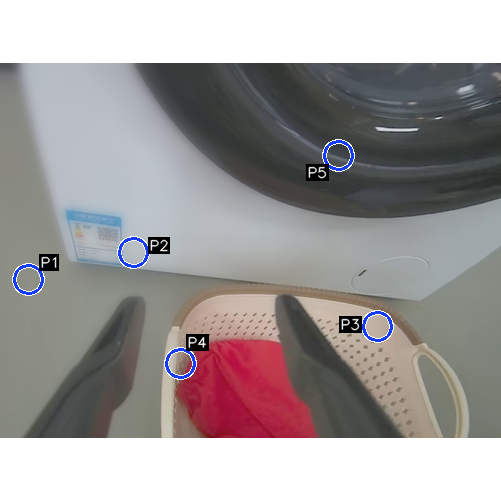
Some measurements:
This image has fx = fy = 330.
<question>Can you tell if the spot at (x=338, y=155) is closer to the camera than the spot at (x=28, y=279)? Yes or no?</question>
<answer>Yes.</answer>
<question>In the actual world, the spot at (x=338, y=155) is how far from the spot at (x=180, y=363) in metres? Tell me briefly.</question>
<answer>0.286 m</answer>
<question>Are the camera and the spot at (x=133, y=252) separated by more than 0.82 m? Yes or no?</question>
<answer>No.</answer>
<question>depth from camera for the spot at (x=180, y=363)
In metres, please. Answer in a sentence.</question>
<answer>I'd say 0.384 m.</answer>
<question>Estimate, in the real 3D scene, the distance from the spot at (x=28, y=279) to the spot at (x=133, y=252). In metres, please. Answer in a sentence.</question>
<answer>They're about 0.167 m apart.</answer>
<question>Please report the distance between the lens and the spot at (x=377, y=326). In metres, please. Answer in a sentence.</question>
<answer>It's 0.432 m away.</answer>
